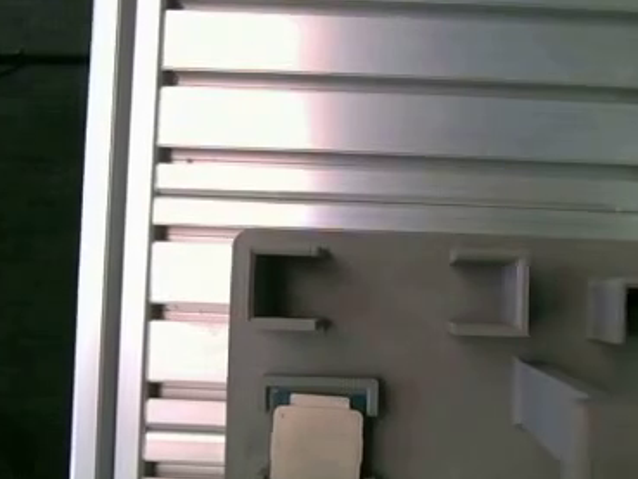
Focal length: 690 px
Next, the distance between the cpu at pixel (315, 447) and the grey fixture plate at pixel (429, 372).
6.6 cm
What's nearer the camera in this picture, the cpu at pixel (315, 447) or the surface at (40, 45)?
the cpu at pixel (315, 447)
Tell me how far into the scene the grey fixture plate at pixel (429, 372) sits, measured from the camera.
33.4 cm
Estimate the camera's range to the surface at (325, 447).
32.2 cm
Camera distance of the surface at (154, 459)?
35.3 cm
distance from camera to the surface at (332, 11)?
36.1 cm
